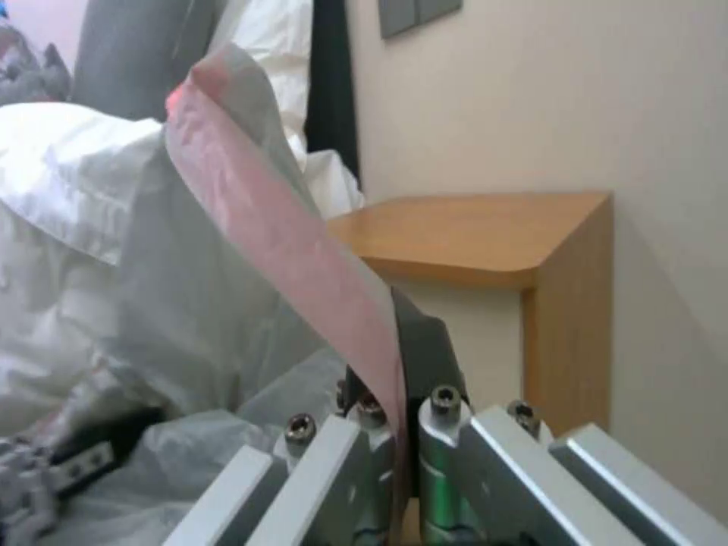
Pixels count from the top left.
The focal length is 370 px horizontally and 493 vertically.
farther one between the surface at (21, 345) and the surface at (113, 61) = surface at (113, 61)
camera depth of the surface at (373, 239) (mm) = 482
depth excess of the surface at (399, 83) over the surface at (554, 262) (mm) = 395
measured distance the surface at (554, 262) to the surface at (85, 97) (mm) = 745
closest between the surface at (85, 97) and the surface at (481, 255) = surface at (481, 255)
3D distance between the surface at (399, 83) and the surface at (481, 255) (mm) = 464
